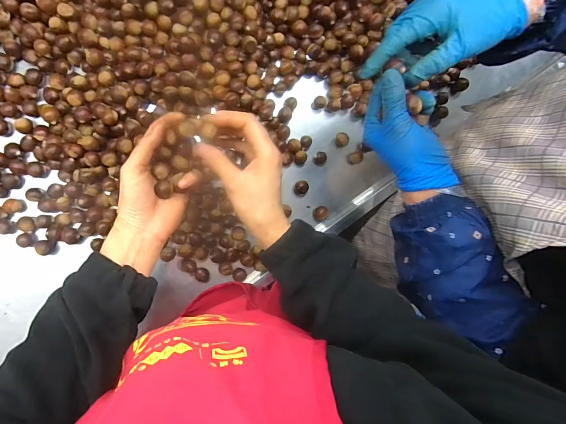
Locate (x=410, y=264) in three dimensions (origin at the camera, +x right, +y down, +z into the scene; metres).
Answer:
(0.152, 0.063, 0.416)

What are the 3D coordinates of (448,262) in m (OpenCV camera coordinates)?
(0.178, 0.055, 0.376)

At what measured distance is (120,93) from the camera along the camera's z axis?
0.454 m

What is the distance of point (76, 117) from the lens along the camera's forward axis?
0.448 metres

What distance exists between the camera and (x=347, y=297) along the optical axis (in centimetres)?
34.6

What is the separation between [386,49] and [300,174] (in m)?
0.244

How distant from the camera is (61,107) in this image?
0.457 metres

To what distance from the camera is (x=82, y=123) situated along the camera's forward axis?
1.489ft

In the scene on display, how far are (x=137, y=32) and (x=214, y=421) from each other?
511 mm

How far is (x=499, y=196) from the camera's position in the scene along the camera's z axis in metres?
0.367

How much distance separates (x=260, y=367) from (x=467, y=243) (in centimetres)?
25.7

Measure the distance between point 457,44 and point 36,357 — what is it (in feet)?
1.680

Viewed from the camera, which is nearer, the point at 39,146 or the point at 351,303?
the point at 351,303

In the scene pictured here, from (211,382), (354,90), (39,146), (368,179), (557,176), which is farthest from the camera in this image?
(368,179)

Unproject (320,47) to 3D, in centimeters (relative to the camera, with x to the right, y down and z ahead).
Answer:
(5.9, -26.5, 54.4)

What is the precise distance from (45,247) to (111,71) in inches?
10.85

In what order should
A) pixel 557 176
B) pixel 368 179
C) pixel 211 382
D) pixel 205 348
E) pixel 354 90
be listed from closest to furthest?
pixel 211 382 → pixel 205 348 → pixel 557 176 → pixel 354 90 → pixel 368 179

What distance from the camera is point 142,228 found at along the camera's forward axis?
0.354 m

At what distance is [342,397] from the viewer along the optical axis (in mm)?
205

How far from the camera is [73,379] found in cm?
29.2

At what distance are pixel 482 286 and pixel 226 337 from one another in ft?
0.907

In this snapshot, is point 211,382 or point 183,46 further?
point 183,46

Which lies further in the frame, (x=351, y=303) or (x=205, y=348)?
(x=351, y=303)
